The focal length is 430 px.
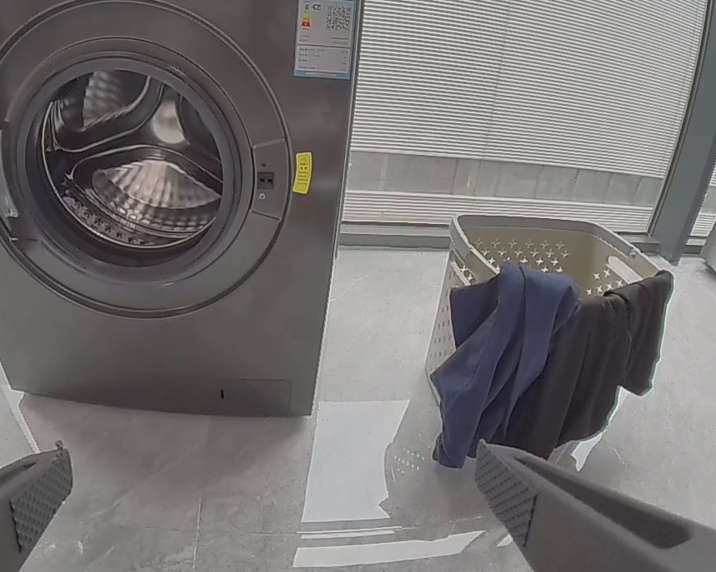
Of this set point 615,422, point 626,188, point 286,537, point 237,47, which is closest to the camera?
point 237,47

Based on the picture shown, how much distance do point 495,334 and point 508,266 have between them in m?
0.099

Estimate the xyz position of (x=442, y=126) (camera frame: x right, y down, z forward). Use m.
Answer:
(0.288, -0.511, 1.370)

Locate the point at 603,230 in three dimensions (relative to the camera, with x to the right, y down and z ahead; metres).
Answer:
(0.530, -0.107, 0.890)

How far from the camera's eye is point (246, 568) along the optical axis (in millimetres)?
557

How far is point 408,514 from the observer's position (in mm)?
681

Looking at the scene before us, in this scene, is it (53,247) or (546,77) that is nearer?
(53,247)

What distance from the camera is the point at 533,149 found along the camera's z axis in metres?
1.484

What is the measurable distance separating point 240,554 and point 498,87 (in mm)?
1431

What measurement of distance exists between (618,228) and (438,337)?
4.452 feet

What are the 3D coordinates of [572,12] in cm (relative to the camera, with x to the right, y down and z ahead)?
(75.8, -87.2, 123.6)

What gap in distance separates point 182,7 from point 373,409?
76.3cm

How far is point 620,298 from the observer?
694 mm

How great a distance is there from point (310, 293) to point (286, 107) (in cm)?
27.4

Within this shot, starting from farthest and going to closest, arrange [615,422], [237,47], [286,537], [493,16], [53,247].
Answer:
[493,16]
[615,422]
[286,537]
[53,247]
[237,47]

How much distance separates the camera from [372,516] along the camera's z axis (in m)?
0.668

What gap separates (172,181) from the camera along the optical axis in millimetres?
789

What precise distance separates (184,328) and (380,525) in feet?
1.447

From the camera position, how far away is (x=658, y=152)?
161.5 cm

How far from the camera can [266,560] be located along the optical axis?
57.2 centimetres

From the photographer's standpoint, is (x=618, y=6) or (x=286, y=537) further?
(x=618, y=6)

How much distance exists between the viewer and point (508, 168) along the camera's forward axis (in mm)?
1509

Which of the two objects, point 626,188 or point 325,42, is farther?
point 626,188
